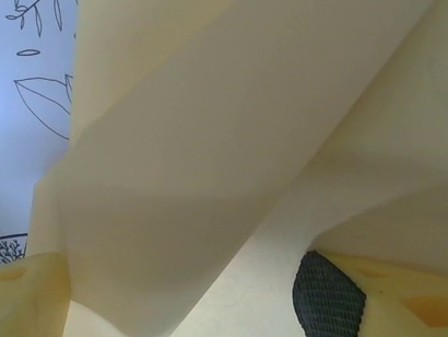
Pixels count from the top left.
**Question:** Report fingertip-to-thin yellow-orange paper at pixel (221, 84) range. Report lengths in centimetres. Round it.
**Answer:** 4

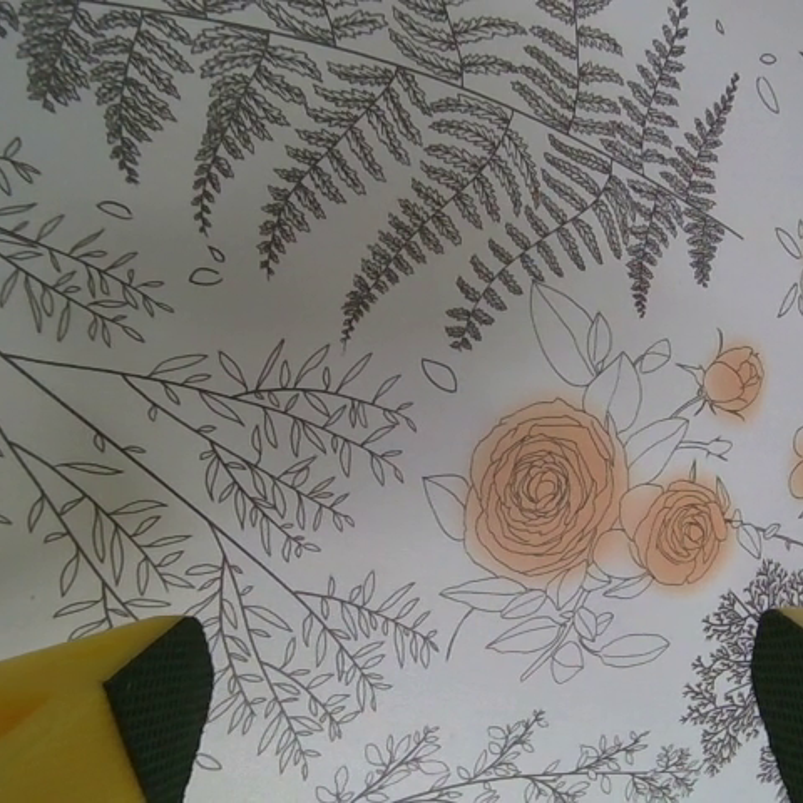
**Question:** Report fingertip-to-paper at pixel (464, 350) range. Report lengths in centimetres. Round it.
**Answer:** 6

